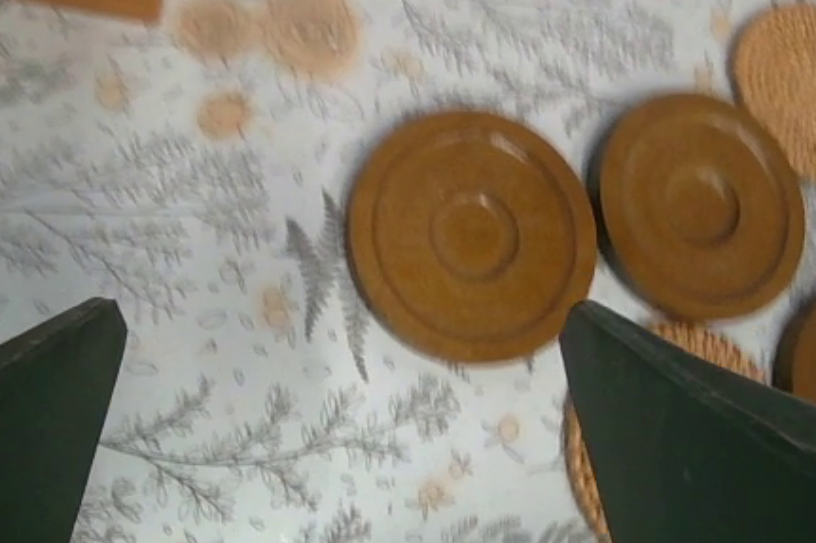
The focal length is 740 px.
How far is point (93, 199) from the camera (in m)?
0.284
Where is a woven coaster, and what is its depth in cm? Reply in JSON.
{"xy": [815, 82], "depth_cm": 37.3}
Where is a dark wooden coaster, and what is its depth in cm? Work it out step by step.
Position in the image: (470, 229)
Opposite edges: (471, 112), (471, 362)
Size in the image = 362 - 112 = 250 px
Real size ≈ 10.5 cm
Depth = focal length × real size / size in the image = 740 × 10.5 / 250 = 31.1 cm
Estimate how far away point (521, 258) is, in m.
0.311
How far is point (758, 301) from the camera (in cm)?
33.1
